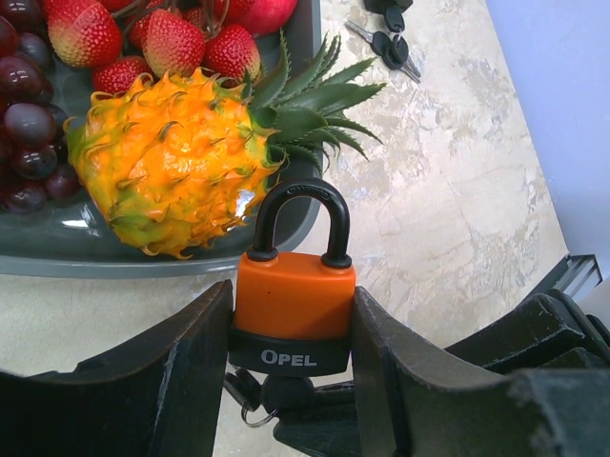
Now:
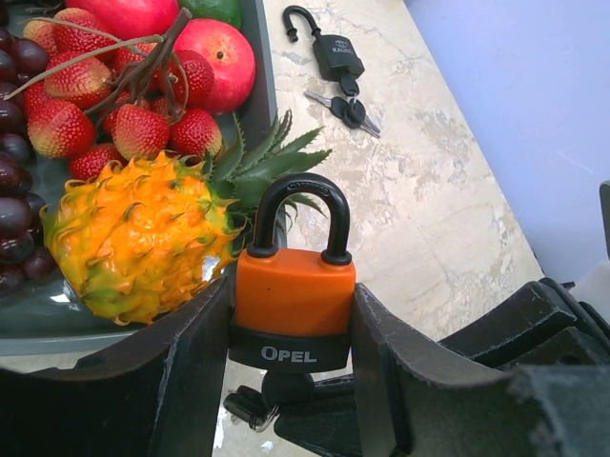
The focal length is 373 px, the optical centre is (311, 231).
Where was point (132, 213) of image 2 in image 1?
[167, 133]
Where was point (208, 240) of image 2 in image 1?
[246, 172]
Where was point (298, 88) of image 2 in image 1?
[339, 17]
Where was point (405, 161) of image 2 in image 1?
[443, 111]
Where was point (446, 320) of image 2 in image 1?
[466, 280]
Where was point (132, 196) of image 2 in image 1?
[168, 114]
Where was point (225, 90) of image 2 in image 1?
[266, 7]
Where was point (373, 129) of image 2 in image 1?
[413, 73]
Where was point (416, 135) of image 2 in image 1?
[458, 84]
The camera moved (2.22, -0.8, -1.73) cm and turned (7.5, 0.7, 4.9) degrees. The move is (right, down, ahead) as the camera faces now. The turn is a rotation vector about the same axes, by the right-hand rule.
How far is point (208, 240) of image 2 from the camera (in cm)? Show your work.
In image 1: (246, 172)
Lens distortion: small
With the camera's turn undone = (246, 172) rotated by (-7.5, -0.7, -4.9) degrees = (239, 227)
Parallax in x = 239 - 208 = 31 px
Pixels from centre = 239 - 311 = -72 px
Depth = (focal length * move right - pixels from centre * move ahead) / parallax = (373 * 2.22 - (-72) * (-1.73)) / 31 = (828.06 - 124.56) / 31 = 703.5 / 31 = 22.7 cm
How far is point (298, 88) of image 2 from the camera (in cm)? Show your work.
In image 1: (339, 17)
Lens distortion: small
With the camera's turn undone = (339, 17) rotated by (-7.5, -0.7, -4.9) degrees = (318, 76)
Parallax in x = 318 - 298 = 20 px
Pixels from centre = 318 - 311 = 7 px
Depth = (focal length * move right - pixels from centre * move ahead) / parallax = (373 * 2.22 - 7 * (-1.73)) / 20 = (828.06 - (-12.11)) / 20 = 840.17 / 20 = 42.0 cm
